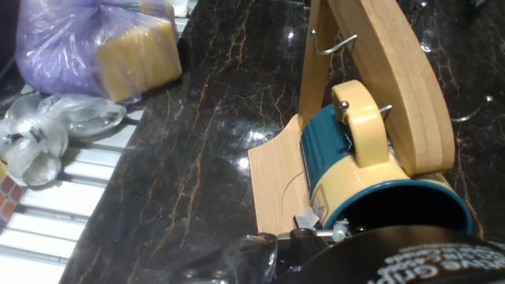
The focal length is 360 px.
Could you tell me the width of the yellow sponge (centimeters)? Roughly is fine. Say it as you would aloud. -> ten centimetres
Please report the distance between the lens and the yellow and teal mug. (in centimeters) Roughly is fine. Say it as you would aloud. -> nineteen centimetres
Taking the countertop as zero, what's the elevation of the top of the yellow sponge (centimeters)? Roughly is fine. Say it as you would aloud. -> nine centimetres
